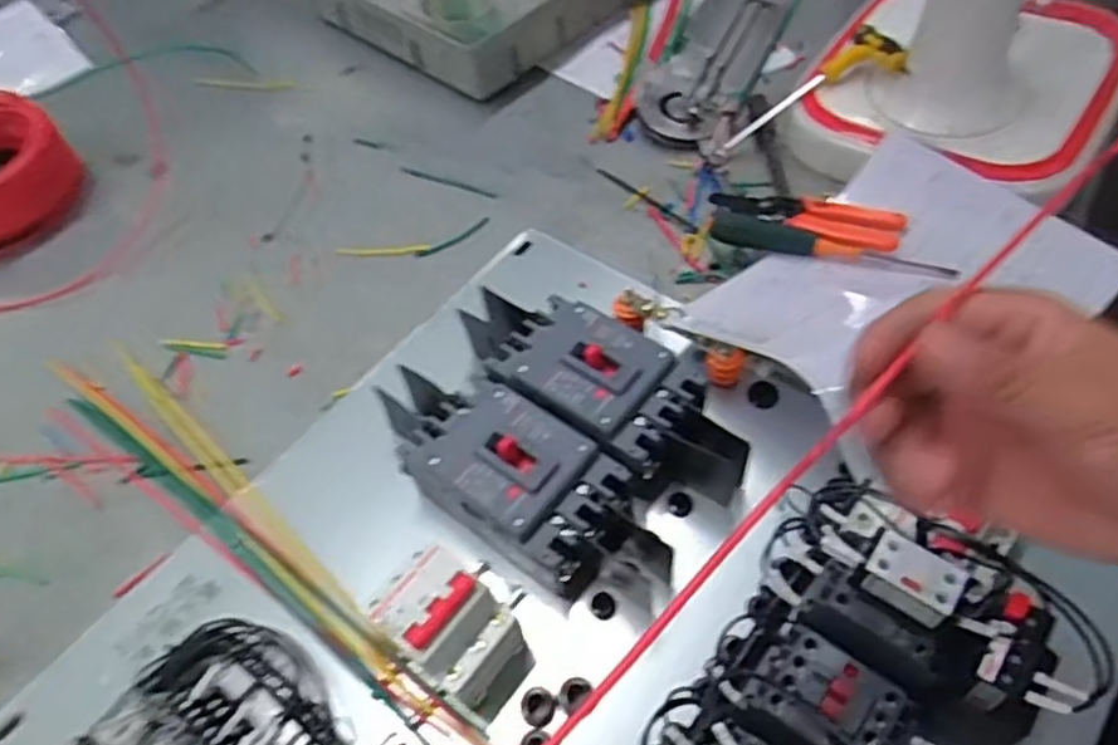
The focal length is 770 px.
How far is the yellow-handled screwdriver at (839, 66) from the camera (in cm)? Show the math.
Edge pixels: (714, 152), (906, 58)
Physical span parallel to the image plane ≈ 18.9 cm
Span in pixels = √((906 − 714)² + (152 − 58)²) = 214 px
Distance from the camera = focal length × physical span ÷ span in pixels = 770 × 18.9 ÷ 214 = 68.0 cm
